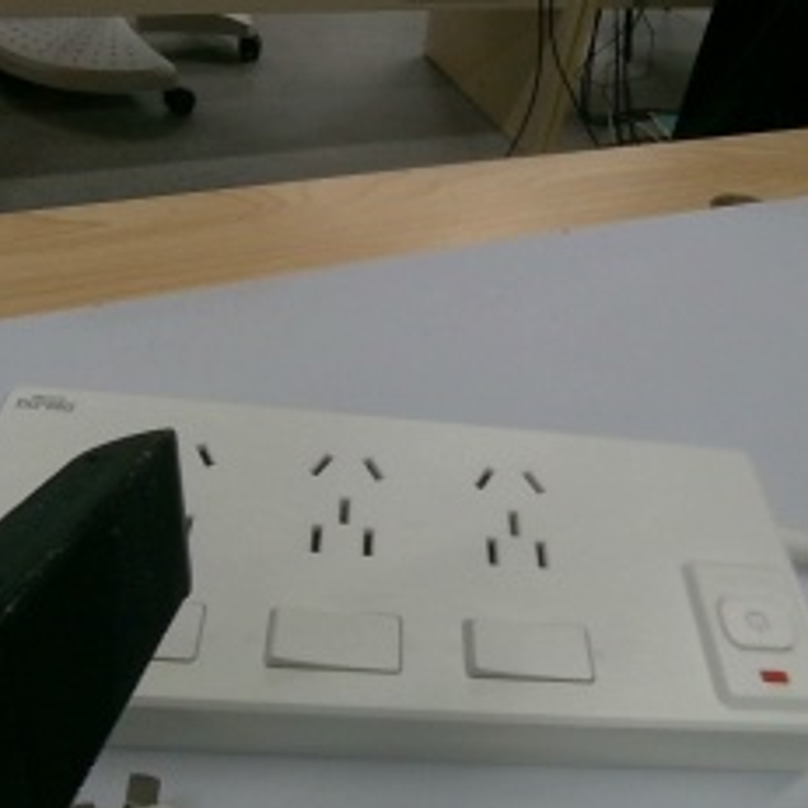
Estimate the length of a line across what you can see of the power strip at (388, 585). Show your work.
Actual span ≈ 8.7 cm
Edges: (373, 752), (403, 421)
Apparent span = √((403 − 373)² + (752 − 421)²) = 332 px
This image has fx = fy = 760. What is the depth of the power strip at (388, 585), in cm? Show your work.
Depth = focal length × actual span / apparent span = 760 × 8.7 / 332 = 19.9 cm
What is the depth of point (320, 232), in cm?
35.4
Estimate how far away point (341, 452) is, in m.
0.205
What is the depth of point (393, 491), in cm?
19.9
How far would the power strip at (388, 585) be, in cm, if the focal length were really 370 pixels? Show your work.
Depth = focal length × actual span / apparent span = 370 × 8.7 / 332 = 9.7 cm
